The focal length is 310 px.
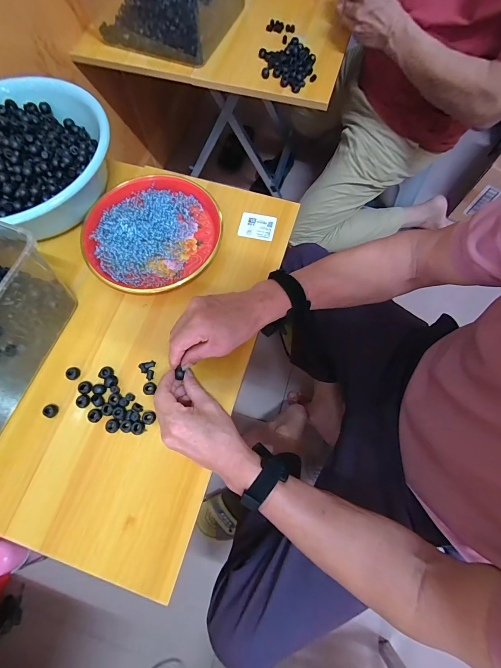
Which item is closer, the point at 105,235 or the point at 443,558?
the point at 443,558

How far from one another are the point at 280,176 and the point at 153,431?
0.948m

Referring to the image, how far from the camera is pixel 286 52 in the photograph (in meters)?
0.623

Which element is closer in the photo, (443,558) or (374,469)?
(443,558)

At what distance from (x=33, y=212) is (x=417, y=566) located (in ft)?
2.013

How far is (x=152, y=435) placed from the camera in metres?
0.405

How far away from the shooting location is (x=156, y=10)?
65.2 cm

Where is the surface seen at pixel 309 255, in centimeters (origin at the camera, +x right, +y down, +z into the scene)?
(13.6, -18.1, 70.2)

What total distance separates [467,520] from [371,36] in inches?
30.62

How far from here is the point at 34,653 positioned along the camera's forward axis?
0.696 meters

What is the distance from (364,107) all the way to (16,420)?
0.907m

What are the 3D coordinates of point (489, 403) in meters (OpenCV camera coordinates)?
(0.234, 0.068, 0.300)

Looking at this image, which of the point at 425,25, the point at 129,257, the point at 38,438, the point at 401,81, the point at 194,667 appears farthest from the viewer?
the point at 194,667

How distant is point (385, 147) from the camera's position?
2.271 ft

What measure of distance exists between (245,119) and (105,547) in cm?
127.7

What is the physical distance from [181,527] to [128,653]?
0.599 meters

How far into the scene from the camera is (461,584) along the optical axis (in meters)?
0.267

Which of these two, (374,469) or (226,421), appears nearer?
(226,421)

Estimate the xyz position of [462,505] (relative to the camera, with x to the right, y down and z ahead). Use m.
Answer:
(0.208, 0.169, 0.300)

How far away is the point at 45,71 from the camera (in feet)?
1.970

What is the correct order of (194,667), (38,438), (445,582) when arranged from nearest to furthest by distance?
1. (445,582)
2. (38,438)
3. (194,667)

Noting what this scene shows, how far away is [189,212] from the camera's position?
513mm

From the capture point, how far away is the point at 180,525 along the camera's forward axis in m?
0.381
